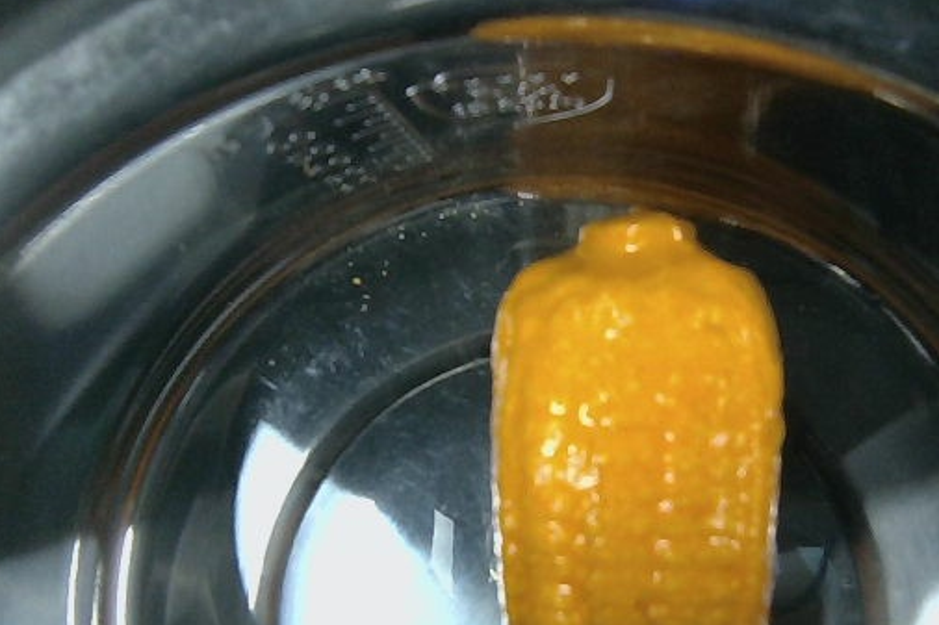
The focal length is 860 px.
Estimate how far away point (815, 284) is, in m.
0.16
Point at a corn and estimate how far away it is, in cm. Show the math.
Location: (637, 421)
Edge pixels: (496, 516), (774, 516)
Apparent span = 774 - 496 = 278 px
Real span ~ 3.8 cm
Distance = focal length * real span / apparent span = 860 * 3.8 / 278 = 11.8 cm
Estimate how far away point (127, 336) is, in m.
0.14
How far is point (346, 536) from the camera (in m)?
0.17
